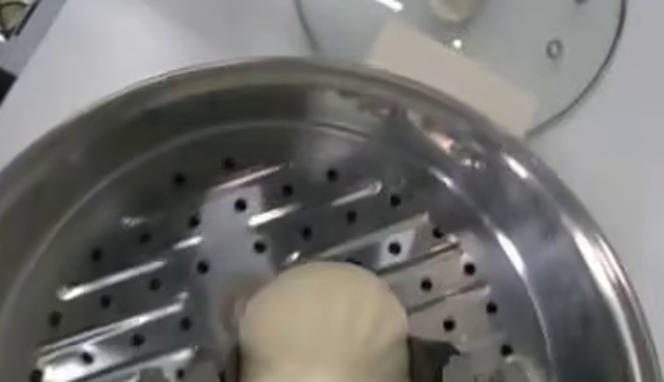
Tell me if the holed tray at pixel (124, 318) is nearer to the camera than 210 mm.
No.

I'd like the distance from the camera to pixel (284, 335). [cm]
It's 22.5 cm away.

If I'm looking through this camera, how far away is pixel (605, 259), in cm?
That's 23.2 cm.

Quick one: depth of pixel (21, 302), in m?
Maybe 0.260 m.

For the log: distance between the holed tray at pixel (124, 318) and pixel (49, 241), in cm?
5.0 cm or so.

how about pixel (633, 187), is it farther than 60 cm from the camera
No.

